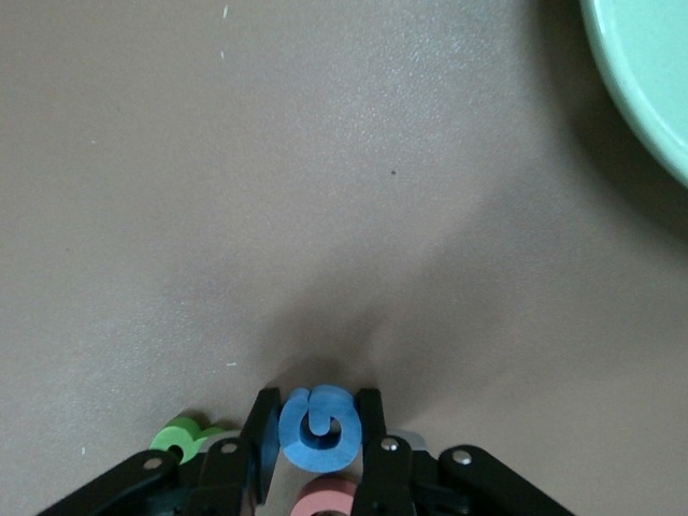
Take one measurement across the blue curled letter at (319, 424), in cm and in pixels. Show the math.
Actual size ~ 2.9 cm
Endpoints: (319, 386), (319, 472)
Size in pixels = 472 - 386 = 86 px
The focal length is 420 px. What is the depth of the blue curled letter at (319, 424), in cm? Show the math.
Depth = focal length * actual size / size in pixels = 420 * 2.9 / 86 = 14.2 cm
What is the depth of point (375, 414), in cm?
13.6
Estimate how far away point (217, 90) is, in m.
0.15
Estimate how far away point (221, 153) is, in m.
0.15
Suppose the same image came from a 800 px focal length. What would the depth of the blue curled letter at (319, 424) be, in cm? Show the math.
Depth = focal length * actual size / size in pixels = 800 * 2.9 / 86 = 27.0 cm
